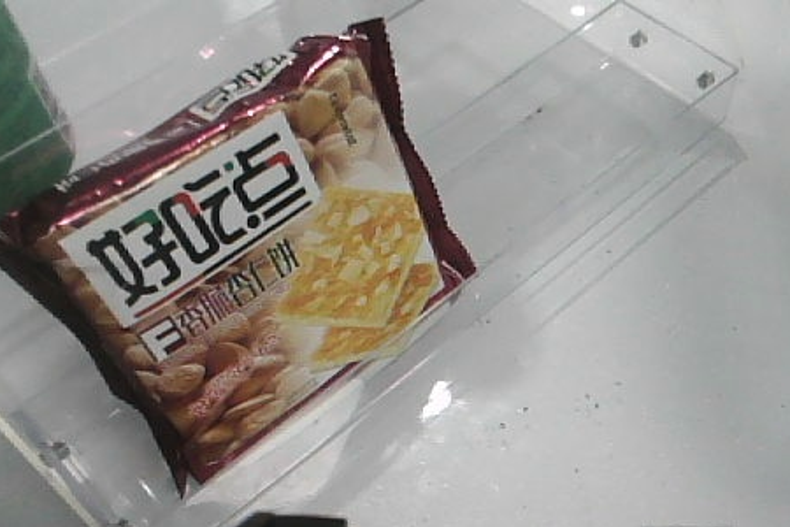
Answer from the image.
Do you know how wide the dark brown snack packet at 264,246 is?
=> Best guess: 5.3 in.
Can you tell how far the dark brown snack packet at 264,246 is from the camera?
=> Somewhere near 11.6 in.
